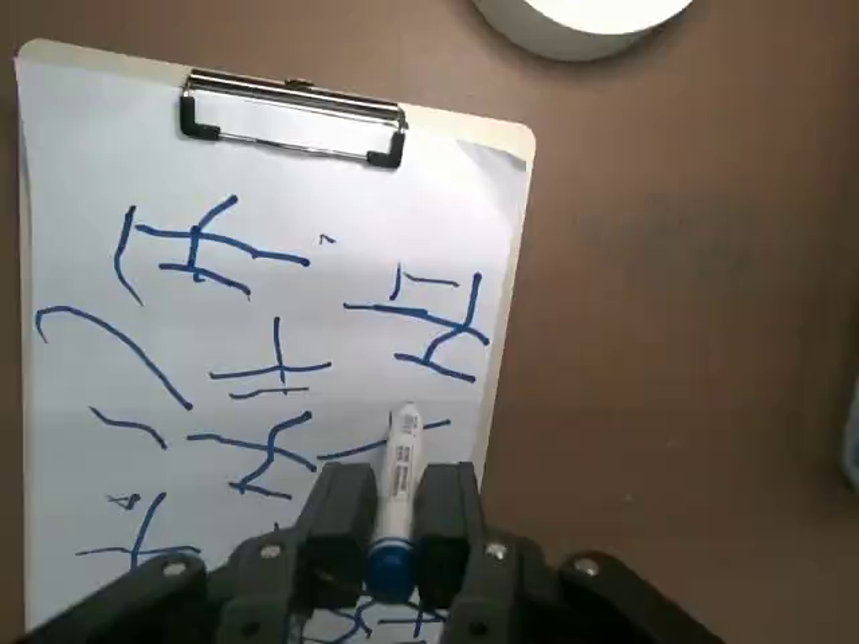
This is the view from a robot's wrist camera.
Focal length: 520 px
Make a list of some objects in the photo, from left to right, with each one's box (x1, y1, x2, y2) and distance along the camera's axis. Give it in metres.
1. white paper sheet: [17, 60, 526, 625]; 0.241 m
2. clipboard: [17, 40, 536, 480]; 0.232 m

